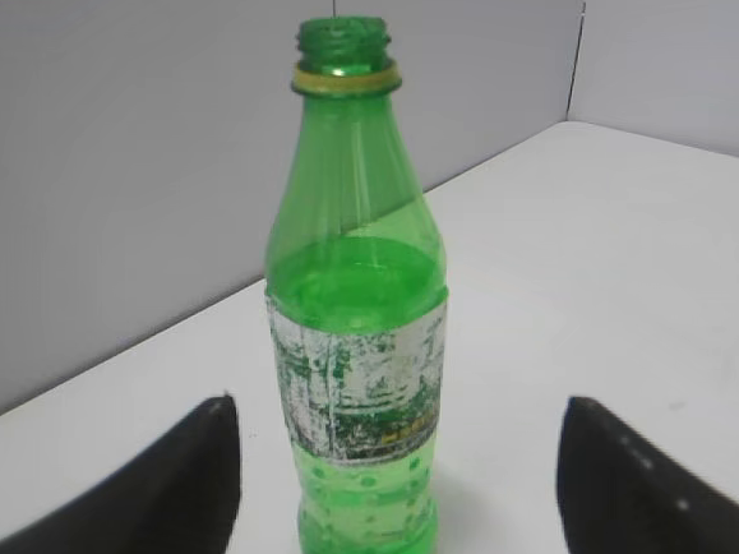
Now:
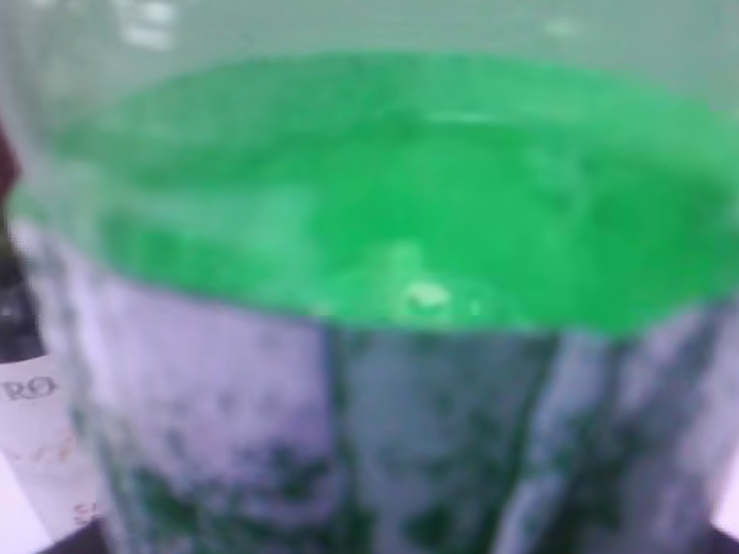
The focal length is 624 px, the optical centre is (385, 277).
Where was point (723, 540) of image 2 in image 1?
on the gripper
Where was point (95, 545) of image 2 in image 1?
on the gripper
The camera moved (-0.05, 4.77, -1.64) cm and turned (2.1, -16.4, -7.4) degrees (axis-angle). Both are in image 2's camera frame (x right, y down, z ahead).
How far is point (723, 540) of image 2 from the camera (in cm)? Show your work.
In image 1: it moves with the camera, so can't triangulate
Estimated depth ~ 7.2 cm
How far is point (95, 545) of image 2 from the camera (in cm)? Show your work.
In image 1: it moves with the camera, so can't triangulate
Estimated depth ~ 7.1 cm
